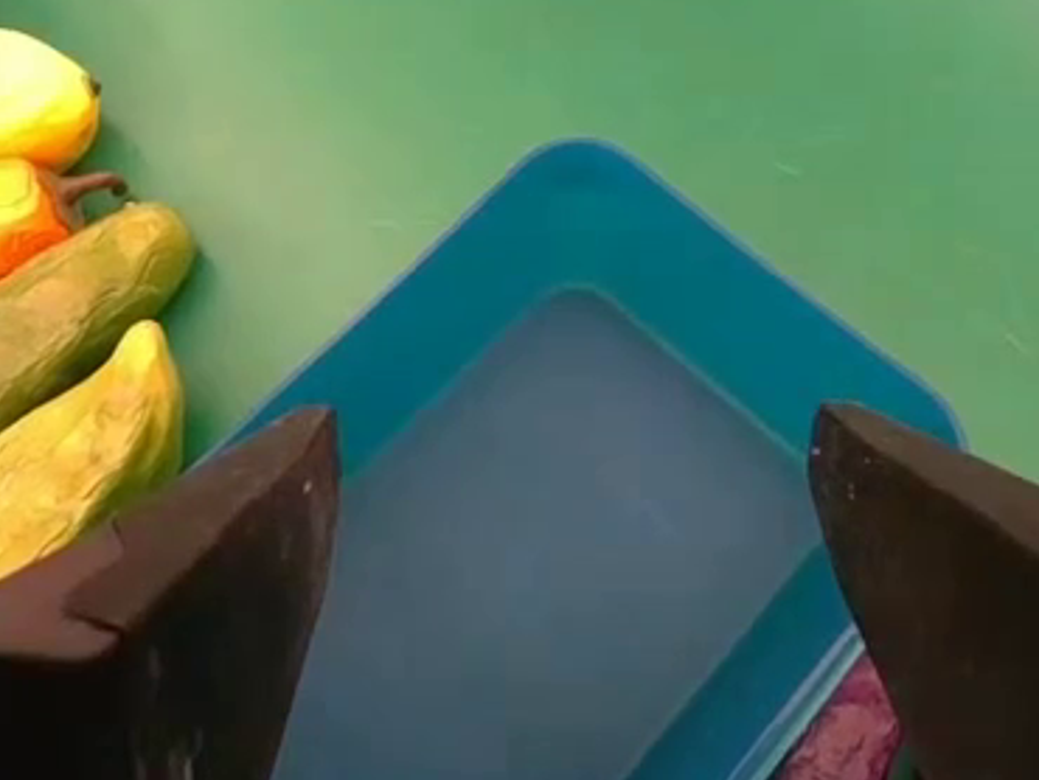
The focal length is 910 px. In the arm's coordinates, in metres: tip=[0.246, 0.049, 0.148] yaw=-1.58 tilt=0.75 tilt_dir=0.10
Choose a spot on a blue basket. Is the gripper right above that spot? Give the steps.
Blue basket: pixel (563, 481)
Spot straight below the gripper: (597, 564)
Offset right in the picture ≈ -0.009 m
Offset up in the picture ≈ 0.024 m
Picture right, in the arm's axes = (cos(yaw), sin(yaw)) = (cos(-1.58), sin(-1.58)) = (-0.009, -1.000)
Picture up, in the arm's axes = (-sin(yaw), cos(yaw)) = (1.000, -0.009)
Move = offset right × picture right + offset up × picture up = -0.009 × (-0.009, -1.000) + 0.024 × (1.000, -0.009) = (0.024, 0.009) m
Target = tip + move = (0.246, 0.049) + (0.024, 0.009) = (0.270, 0.058) m
Distance to move = √(0.024² + 0.009²) = 0.026 m
Lined up (within 0.02 m)? 0.026 ≥ 0.02, so no
